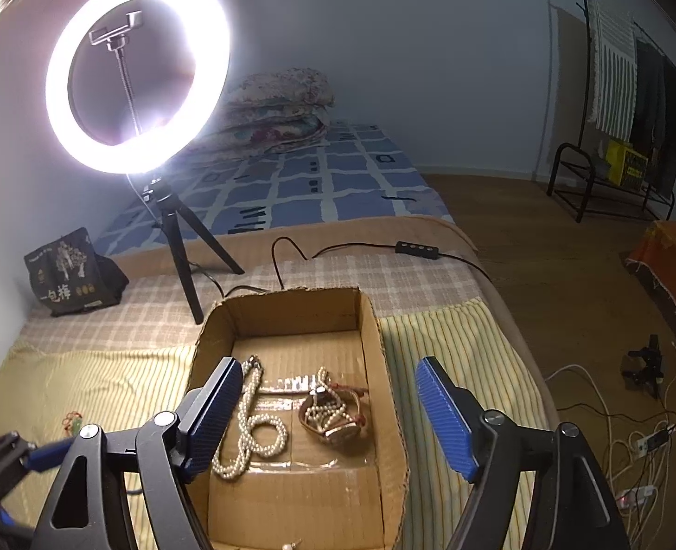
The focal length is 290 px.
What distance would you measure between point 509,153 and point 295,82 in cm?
141.6

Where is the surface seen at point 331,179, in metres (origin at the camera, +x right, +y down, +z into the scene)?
(-0.016, -0.258, 0.745)

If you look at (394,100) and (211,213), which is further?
(394,100)

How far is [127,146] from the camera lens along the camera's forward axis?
248 millimetres

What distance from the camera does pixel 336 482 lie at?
7.75 inches

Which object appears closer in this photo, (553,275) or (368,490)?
(368,490)

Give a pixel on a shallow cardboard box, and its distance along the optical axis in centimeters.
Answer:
[373, 356], 26.2 centimeters

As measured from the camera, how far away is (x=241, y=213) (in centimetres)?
63.4

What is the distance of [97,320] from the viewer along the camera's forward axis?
36.5 cm

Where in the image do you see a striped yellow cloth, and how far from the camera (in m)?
[451,344], 0.301 m

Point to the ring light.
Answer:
(138, 77)

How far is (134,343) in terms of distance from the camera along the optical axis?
0.330m

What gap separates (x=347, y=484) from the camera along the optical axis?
195 mm

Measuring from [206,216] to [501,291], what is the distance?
2.976 ft

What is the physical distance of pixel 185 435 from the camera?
0.212ft

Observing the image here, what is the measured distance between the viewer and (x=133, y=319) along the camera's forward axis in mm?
367

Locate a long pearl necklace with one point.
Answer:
[261,434]

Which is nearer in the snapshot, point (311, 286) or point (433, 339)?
point (433, 339)

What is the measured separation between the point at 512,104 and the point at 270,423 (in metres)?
1.920

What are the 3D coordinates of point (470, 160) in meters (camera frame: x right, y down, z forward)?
(0.821, -0.712, 1.533)

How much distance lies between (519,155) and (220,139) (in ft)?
5.696
